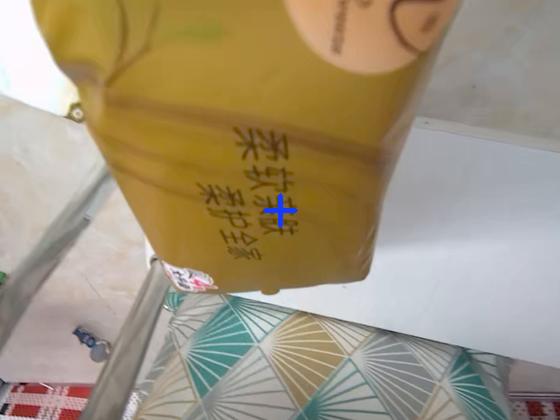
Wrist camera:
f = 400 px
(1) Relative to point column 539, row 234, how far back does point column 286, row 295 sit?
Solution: about 2.8 inches
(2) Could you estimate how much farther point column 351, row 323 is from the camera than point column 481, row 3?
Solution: about 4.3 inches
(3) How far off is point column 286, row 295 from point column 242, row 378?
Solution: about 3.5 inches
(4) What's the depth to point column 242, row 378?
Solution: about 13.1 inches
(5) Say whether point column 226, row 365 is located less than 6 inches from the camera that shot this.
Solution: no
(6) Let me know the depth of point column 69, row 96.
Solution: about 12.0 inches
